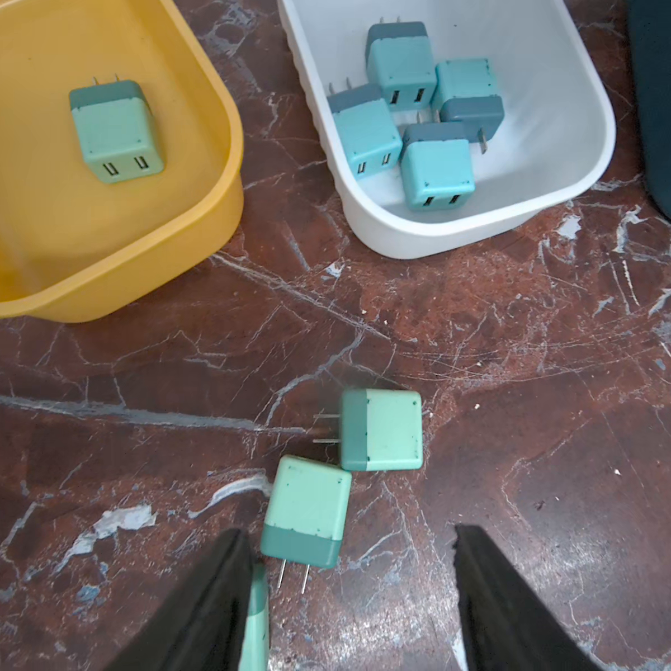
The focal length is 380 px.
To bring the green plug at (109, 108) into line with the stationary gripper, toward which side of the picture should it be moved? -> right
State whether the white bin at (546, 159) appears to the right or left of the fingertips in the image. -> right
